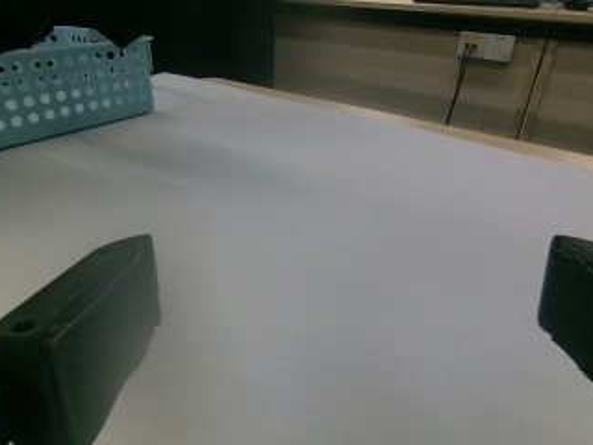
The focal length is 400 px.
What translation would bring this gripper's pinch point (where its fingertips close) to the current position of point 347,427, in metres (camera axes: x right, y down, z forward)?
(0.007, 0.073, 0.043)

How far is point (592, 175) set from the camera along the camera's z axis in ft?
1.16

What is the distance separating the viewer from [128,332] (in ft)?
0.26

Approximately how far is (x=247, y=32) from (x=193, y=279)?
4.201 feet

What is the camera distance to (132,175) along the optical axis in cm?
34.5

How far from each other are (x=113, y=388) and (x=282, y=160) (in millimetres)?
314

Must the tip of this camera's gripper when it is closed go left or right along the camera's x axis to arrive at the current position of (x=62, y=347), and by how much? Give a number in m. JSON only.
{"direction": "left", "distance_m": 0.047}

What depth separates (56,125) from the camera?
16.31 inches

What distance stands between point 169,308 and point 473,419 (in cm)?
15.0

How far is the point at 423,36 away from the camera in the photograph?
1402 mm

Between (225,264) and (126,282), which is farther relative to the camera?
(225,264)

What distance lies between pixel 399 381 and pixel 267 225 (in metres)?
0.14

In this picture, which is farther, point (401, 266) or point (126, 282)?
point (401, 266)

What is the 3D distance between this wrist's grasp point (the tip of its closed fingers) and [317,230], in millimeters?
162

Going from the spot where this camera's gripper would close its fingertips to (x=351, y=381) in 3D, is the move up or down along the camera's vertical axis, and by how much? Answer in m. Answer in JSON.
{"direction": "down", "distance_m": 0.062}

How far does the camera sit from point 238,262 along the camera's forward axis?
244 millimetres

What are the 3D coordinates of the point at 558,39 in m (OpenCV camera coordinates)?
(0.794, -0.554, 1.179)

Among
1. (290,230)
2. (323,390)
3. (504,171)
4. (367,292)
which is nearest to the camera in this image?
(323,390)

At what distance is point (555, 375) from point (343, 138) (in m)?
0.30

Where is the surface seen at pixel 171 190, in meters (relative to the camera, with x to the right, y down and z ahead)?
(-0.098, -0.026, 0.322)

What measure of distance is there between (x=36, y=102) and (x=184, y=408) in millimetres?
360

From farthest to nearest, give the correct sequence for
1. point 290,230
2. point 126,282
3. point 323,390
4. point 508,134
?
point 508,134
point 290,230
point 323,390
point 126,282

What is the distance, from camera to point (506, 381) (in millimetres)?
173

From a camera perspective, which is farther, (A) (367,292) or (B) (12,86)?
(B) (12,86)

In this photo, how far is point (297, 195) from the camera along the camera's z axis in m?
0.32

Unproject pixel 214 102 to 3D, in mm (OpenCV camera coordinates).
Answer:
(-108, -157, 532)

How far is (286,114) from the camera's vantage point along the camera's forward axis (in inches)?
19.53
